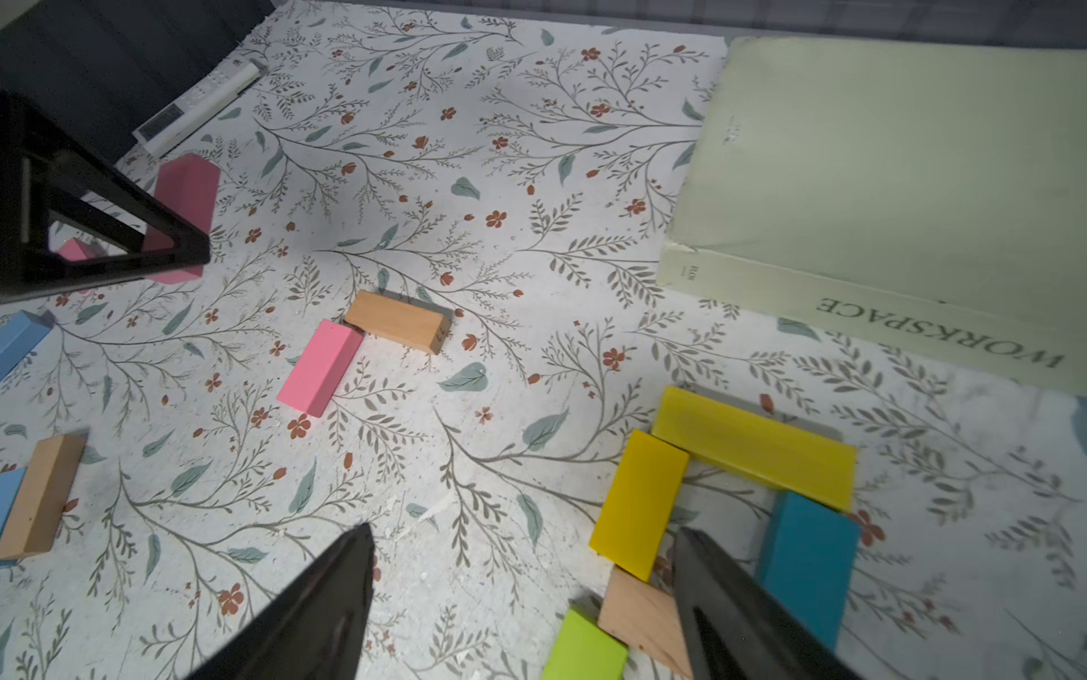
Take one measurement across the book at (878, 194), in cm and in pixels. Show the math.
Physical size ≈ 18.2 cm
Endpoints: (872, 340), (886, 41)
Size in the image = √((886 - 872)² + (340 - 41)²) = 299 px
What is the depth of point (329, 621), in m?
0.071
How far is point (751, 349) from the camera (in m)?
0.224
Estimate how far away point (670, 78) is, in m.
0.332
